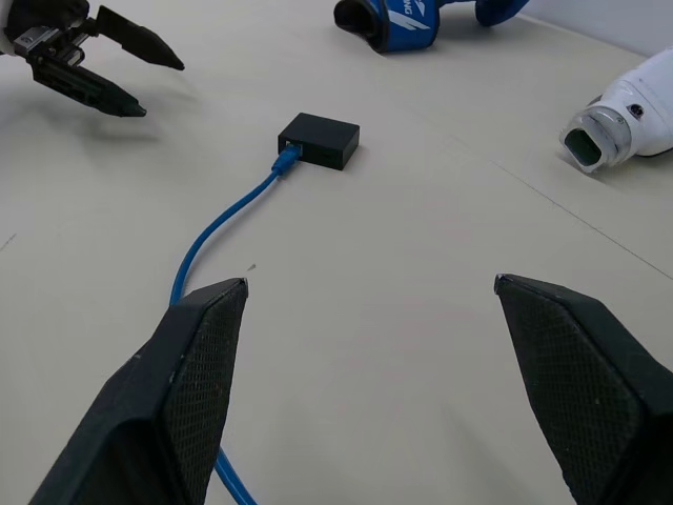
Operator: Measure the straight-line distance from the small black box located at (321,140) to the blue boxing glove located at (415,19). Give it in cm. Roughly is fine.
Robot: 26 cm
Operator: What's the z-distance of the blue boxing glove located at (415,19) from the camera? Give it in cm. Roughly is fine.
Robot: 48 cm
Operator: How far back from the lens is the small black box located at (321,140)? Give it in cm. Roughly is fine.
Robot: 32 cm
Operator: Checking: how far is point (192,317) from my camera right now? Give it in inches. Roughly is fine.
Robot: 3 in
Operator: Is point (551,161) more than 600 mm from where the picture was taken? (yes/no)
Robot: no
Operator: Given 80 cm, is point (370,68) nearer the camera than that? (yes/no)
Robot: yes
